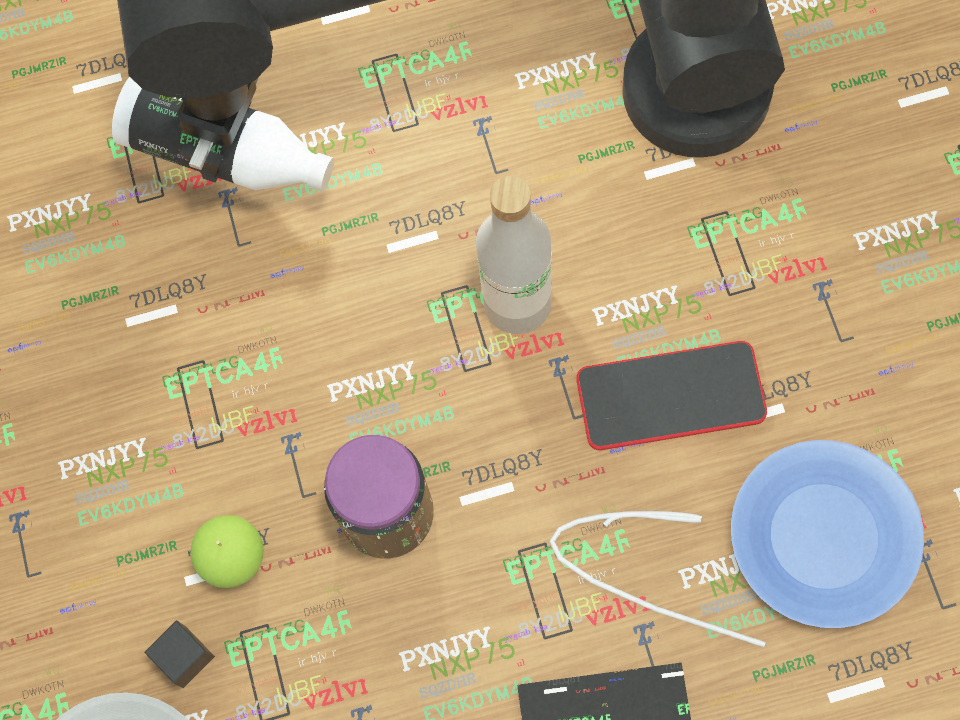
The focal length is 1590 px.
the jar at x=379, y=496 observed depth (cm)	123
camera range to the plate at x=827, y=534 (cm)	132
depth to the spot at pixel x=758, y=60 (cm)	130
